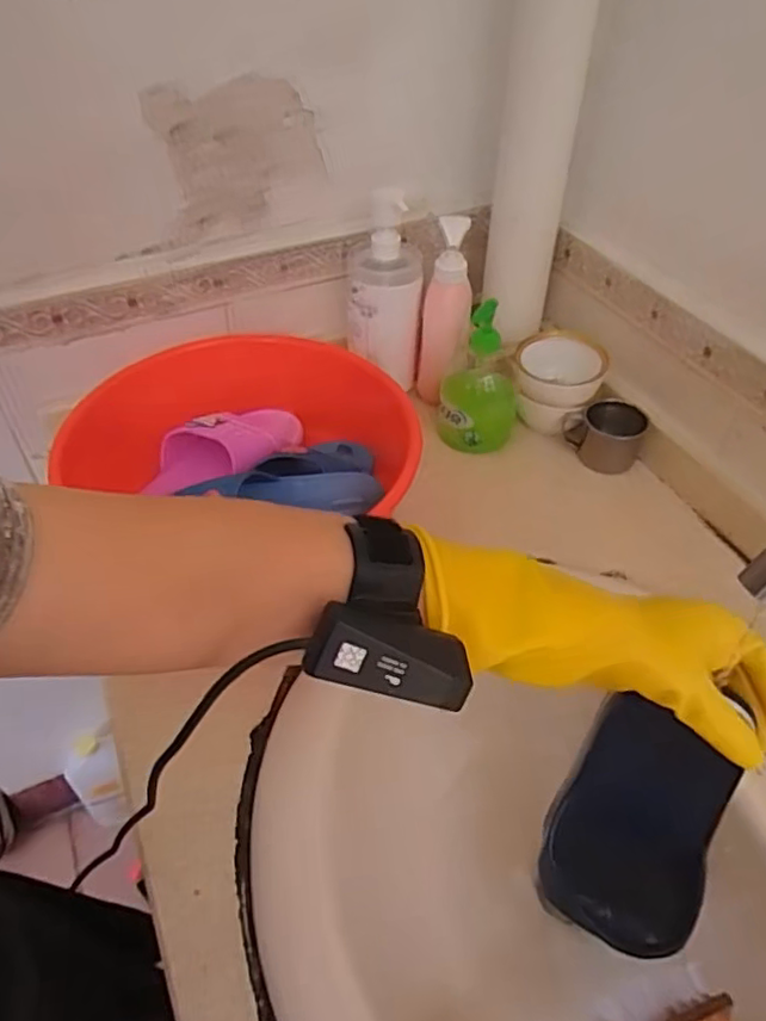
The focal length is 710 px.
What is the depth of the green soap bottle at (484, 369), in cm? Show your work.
Opposite edges: (485, 300), (484, 453)
True size ≈ 16.5 cm
Size in pixels = √((485 - 484)² + (453 - 300)²) = 153 px
Distance from the camera = focal length · true size / size in pixels = 710 · 16.5 / 153 = 76.6 cm
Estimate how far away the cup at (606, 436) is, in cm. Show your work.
Opposite edges: (635, 406), (584, 465)
True size ≈ 8.5 cm
Size in pixels = √((635 - 584)² + (465 - 406)²) = 78 px
Distance from the camera = focal length · true size / size in pixels = 710 · 8.5 / 78 = 77.4 cm
